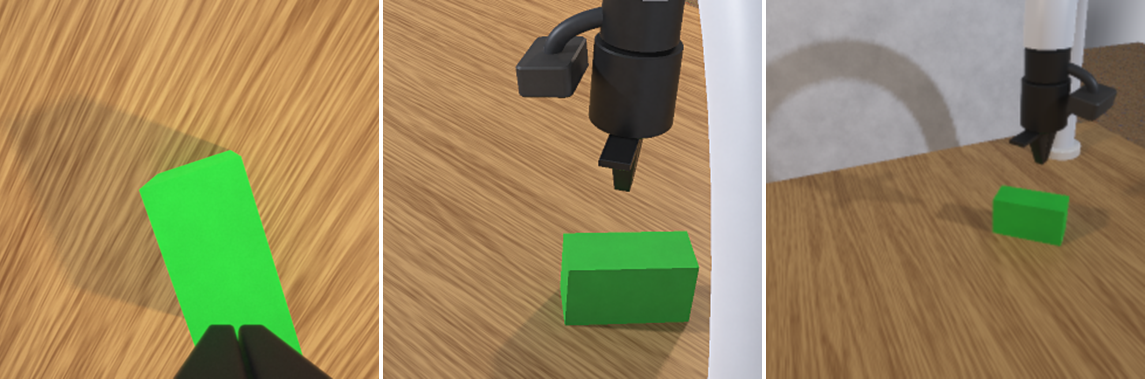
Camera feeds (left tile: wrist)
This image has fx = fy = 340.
To be level with the block, the gripper must still advance 63 mm.
